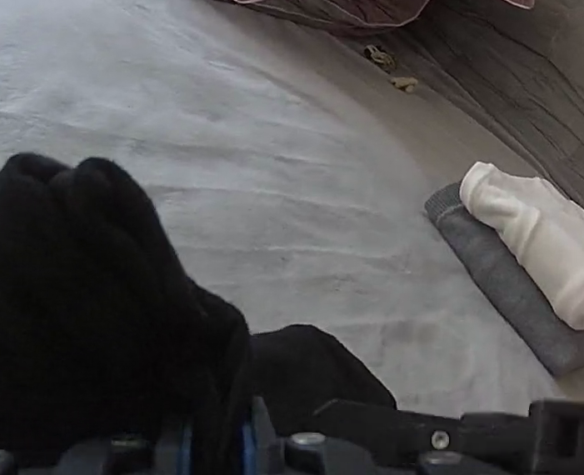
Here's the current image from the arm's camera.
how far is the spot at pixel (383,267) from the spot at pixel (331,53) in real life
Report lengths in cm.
51.3 centimetres
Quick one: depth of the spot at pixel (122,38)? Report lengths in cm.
57.2 centimetres
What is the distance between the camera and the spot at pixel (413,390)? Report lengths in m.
0.367 metres
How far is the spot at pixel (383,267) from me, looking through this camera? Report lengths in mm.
467 millimetres
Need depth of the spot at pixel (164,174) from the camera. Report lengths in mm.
419 millimetres
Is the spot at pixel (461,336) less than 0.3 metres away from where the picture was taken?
no
